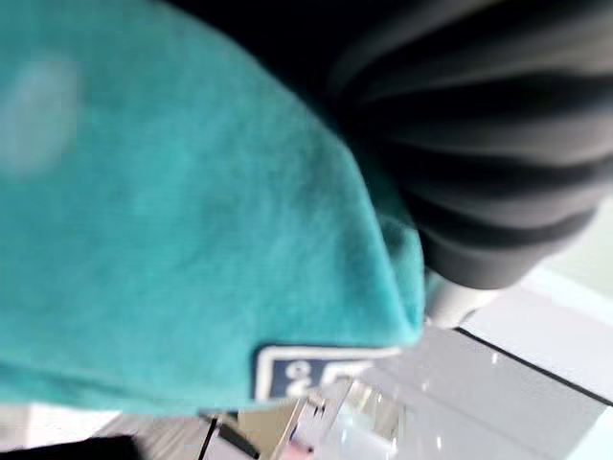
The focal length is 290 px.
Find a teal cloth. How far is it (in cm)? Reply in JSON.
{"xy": [190, 224], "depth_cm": 5.1}
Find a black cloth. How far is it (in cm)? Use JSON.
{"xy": [480, 100], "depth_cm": 5.3}
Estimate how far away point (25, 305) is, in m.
0.046
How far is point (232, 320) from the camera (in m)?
0.055
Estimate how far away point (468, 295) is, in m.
0.085
